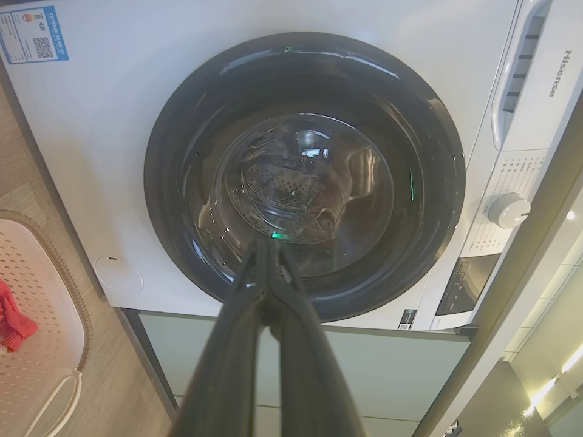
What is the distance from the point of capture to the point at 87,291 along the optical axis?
64.7 centimetres

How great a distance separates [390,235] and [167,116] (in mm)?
383

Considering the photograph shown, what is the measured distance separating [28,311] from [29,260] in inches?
4.37

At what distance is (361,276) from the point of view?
53.5 centimetres

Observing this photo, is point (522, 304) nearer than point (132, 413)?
Yes

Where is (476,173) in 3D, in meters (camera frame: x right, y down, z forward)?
(0.262, -0.065, 0.433)

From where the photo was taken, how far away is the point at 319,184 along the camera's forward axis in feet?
1.619

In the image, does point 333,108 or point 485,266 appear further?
point 485,266

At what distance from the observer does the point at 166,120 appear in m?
0.392

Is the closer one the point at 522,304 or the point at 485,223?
the point at 485,223

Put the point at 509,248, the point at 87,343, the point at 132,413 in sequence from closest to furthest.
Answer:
1. the point at 87,343
2. the point at 509,248
3. the point at 132,413

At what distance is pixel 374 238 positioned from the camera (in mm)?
517

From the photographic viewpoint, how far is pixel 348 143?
1.445 ft

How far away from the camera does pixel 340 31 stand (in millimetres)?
346

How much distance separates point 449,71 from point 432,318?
46.4 cm

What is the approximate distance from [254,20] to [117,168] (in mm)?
317

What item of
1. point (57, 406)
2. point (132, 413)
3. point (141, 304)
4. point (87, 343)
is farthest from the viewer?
point (132, 413)

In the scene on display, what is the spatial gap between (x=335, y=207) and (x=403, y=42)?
0.257 m

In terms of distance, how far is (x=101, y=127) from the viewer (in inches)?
17.30

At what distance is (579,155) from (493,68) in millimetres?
181

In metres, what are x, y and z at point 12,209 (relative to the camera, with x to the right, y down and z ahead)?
(-0.465, -0.015, 0.459)

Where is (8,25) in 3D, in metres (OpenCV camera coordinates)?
(-0.399, -0.274, 0.371)

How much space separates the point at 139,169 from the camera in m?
0.470
